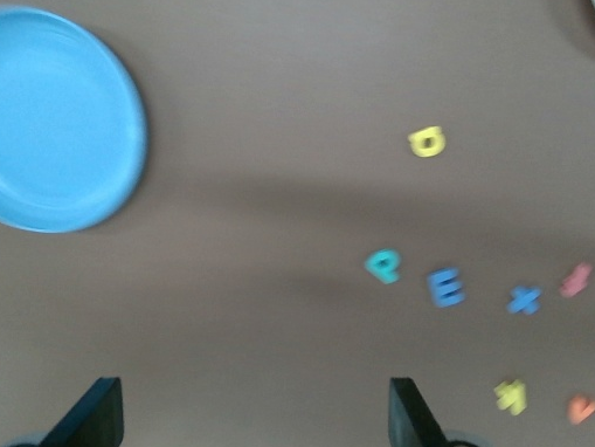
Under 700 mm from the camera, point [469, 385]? yes
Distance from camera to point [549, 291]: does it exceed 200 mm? yes
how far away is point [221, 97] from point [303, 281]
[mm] 194 mm
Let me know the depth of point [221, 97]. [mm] 409 mm
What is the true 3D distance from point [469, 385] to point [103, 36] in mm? 499 mm
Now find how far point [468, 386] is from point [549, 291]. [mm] 130 mm
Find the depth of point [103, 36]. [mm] 396 mm
